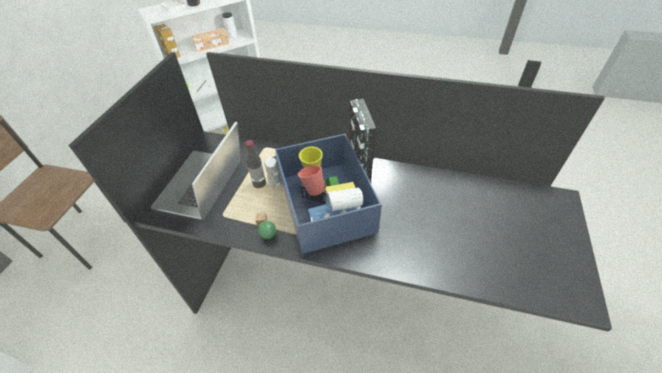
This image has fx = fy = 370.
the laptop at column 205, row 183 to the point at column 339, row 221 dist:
0.5 m.
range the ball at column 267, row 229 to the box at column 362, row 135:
0.5 m.
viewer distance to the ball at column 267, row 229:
1.3 m.
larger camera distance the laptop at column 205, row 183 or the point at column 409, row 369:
The point at column 409, row 369.
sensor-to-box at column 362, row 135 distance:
1.3 m.
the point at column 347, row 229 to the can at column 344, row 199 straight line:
0.1 m.
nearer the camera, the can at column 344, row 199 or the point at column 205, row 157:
The can at column 344, row 199.
